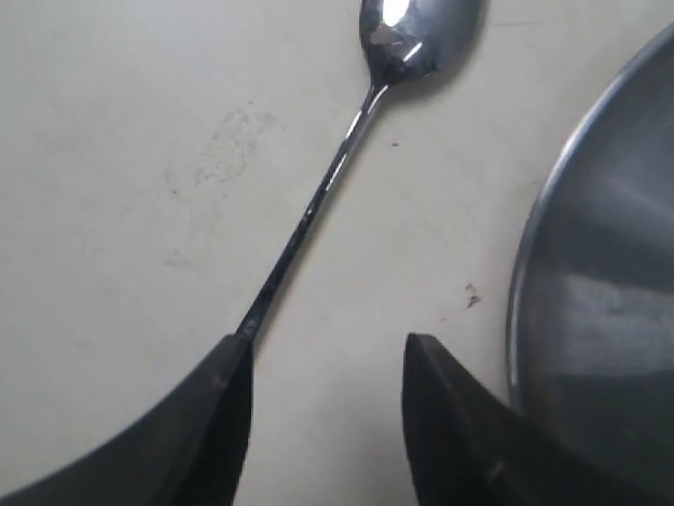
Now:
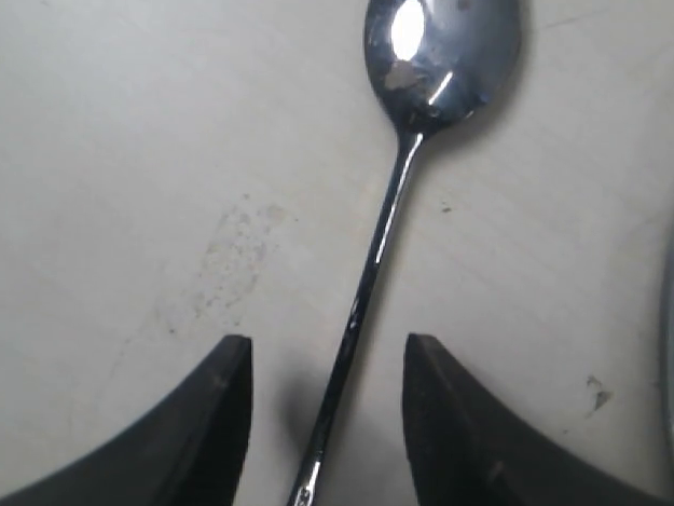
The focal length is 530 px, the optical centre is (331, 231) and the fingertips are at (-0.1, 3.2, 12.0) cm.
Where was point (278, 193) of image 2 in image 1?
[273, 106]
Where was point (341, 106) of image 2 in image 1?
[334, 49]
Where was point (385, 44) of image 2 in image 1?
[376, 11]
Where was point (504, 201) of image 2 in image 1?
[437, 146]
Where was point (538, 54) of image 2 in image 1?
[485, 44]
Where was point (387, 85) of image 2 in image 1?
[371, 40]
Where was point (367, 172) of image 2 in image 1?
[343, 104]
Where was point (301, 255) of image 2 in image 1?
[282, 154]
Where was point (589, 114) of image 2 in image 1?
[511, 97]
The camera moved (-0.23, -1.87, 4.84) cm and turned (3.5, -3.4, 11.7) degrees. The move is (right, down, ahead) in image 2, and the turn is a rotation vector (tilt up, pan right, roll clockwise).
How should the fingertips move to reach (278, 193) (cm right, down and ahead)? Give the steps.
Same point in image 1: (273, 106)
Lens distortion: small
With the camera's turn undone = (273, 106) rotated by (-3.5, 3.4, -11.7) degrees = (285, 151)
Disparity in y = 151 − 193 = -42 px
Pixels from centre = 151 − 231 = -80 px
Depth = (focal length × move down − pixels from centre × move ahead) / disparity = (530 × (-1.87) − (-80) × 4.84) / (-42) = (-991.1 − (-387.2)) / (-42) = -603.9 / (-42) = 14.4 cm
Right of the camera = (x − centre x) × depth / focal length = (278 − 331) × 14.4 / 530 = -1.4 cm
Down from the camera = (y − centre y) × depth / focal length = (193 − 231) × 14.4 / 530 = -1.0 cm
Offset = (right, down, depth) − fingertips = (-1.4, -1.0, 14.4) − (-0.1, 3.2, 12.0) = (-1.3, -4.2, 2.4) cm
Would the fingertips close on that exact spot? no
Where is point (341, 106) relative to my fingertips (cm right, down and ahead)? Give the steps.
Same point in image 1: (334, 49)
Lens distortion: small, but the parallax is too slight for a reliable depth
Estimated depth ≈ 13.9 cm
Right of the camera = (x − centre x) × depth / focal length = (341 − 331) × 13.9 / 530 = 0.3 cm
Down from the camera = (y − centre y) × depth / focal length = (106 − 231) × 13.9 / 530 = -3.3 cm
Offset = (right, down, depth) − fingertips = (0.3, -3.3, 13.9) − (-0.1, 3.2, 12.0) = (0.4, -6.5, 1.9) cm
Would the fingertips close on that exact spot? no
